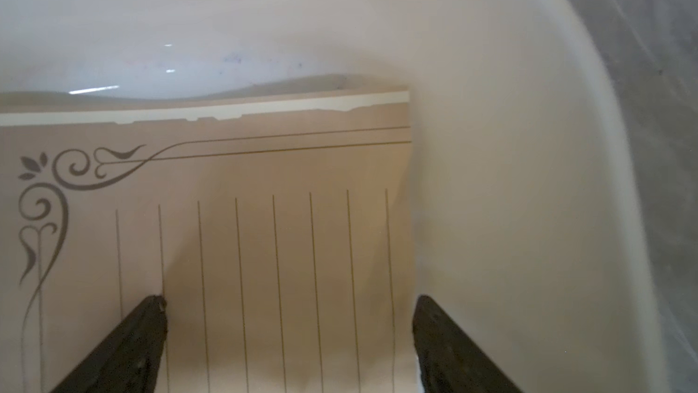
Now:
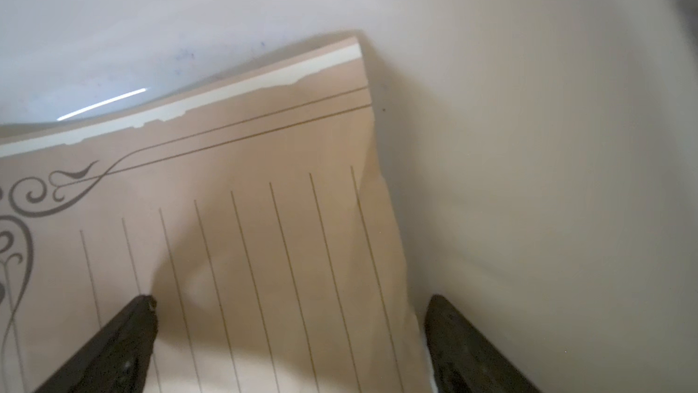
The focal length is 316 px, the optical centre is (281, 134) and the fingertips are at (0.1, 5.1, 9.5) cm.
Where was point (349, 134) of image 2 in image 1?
[388, 162]
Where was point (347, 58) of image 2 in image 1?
[397, 100]
